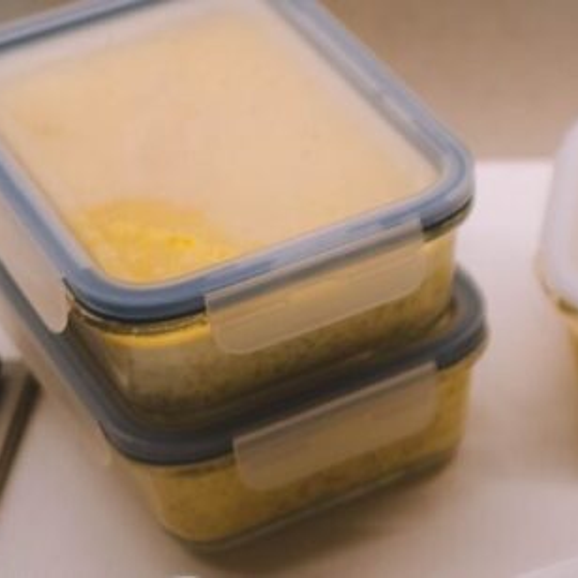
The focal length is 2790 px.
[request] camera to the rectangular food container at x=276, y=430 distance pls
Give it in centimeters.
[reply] Approx. 105.6 cm
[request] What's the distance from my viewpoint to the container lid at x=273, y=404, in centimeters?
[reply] Approx. 105.8 cm
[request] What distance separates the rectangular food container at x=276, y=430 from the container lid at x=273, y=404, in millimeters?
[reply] Approx. 10 mm
